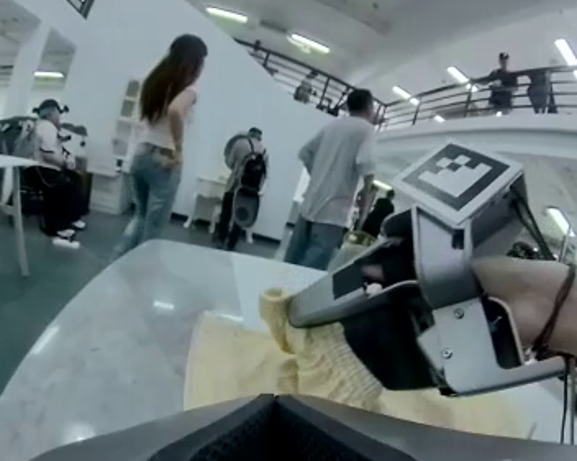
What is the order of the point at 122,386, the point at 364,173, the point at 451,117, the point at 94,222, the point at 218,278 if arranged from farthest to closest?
the point at 451,117 > the point at 94,222 > the point at 364,173 > the point at 218,278 > the point at 122,386

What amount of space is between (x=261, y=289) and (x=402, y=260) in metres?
0.342

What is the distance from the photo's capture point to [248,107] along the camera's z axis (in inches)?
143.77

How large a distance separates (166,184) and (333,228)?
1.160 metres

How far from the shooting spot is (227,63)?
3385 mm

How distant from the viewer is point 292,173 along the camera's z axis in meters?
4.106

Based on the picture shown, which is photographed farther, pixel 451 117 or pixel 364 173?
pixel 451 117

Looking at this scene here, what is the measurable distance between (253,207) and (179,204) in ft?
4.671

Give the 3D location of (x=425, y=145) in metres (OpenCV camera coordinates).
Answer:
(2.311, -1.498, 3.975)

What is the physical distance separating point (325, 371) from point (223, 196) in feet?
10.363

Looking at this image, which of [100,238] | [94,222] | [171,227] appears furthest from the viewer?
[171,227]

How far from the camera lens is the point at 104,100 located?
9.529 ft

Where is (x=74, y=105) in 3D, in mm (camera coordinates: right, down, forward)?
(-3031, -1964, 2798)

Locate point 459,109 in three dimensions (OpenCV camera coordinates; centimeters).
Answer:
(293.2, -217.6, 376.2)

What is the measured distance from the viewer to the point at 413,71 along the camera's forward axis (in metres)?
6.156

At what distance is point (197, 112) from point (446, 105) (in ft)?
13.543

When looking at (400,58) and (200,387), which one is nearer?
(200,387)

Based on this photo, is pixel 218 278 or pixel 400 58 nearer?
pixel 218 278

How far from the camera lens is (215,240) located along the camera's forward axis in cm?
326.1

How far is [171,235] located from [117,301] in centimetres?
287.8

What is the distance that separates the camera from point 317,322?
0.581 ft

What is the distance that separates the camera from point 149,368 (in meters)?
0.192

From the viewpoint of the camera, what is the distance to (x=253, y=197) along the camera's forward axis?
2929mm
